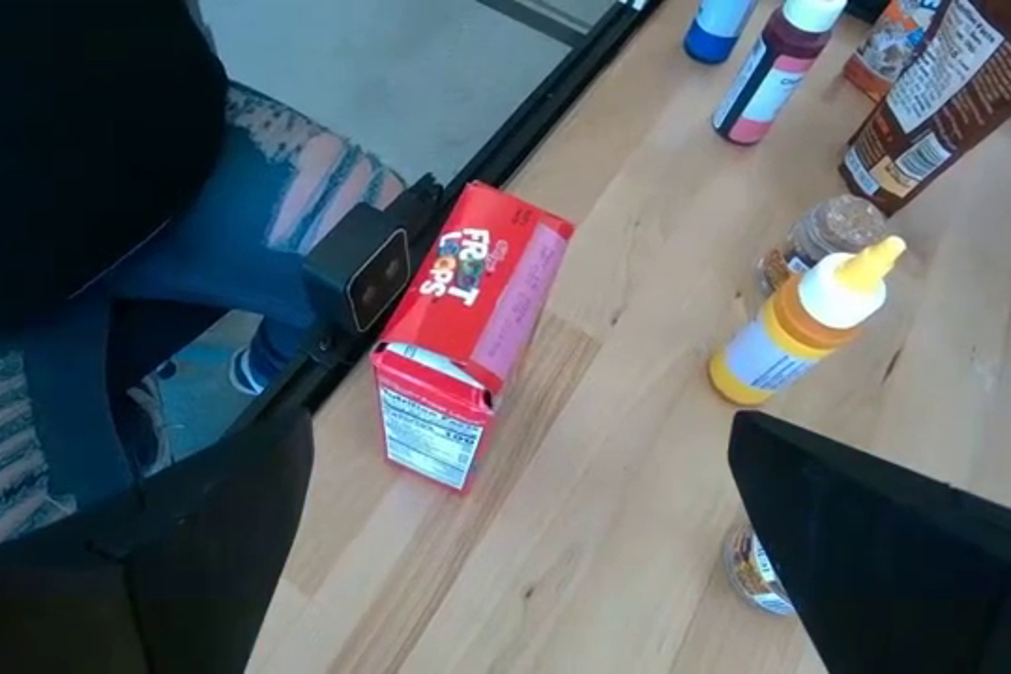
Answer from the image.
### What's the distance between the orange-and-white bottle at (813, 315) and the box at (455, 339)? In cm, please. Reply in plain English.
The 3D distance between the orange-and-white bottle at (813, 315) and the box at (455, 339) comes to 15.5 centimetres.

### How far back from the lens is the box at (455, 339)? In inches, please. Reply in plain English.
Relative to the camera, the box at (455, 339) sits at a depth of 6.8 inches.

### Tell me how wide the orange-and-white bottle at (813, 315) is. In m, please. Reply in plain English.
The physical width of the orange-and-white bottle at (813, 315) comes out to 0.032 metres.

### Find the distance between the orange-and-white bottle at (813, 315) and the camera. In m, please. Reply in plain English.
From the lens, the orange-and-white bottle at (813, 315) is about 0.239 metres away.

